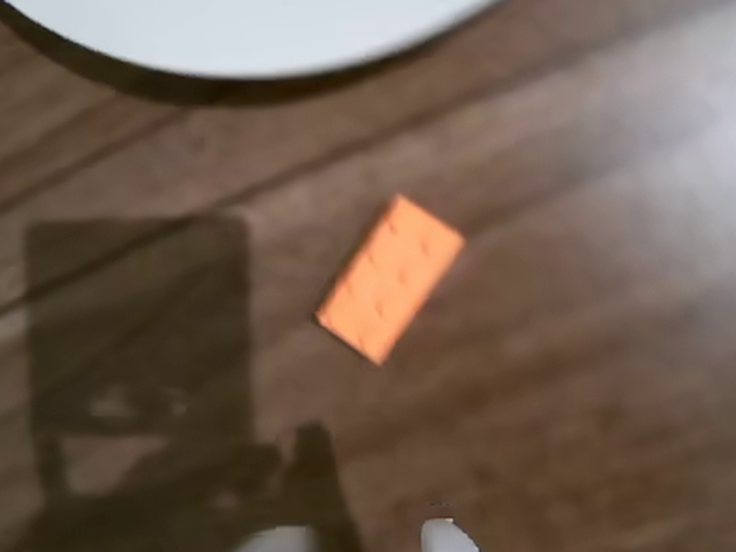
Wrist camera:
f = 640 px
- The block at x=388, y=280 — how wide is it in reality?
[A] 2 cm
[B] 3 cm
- A
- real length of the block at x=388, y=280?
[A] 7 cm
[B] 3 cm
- B
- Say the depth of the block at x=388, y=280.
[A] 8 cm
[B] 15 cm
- B
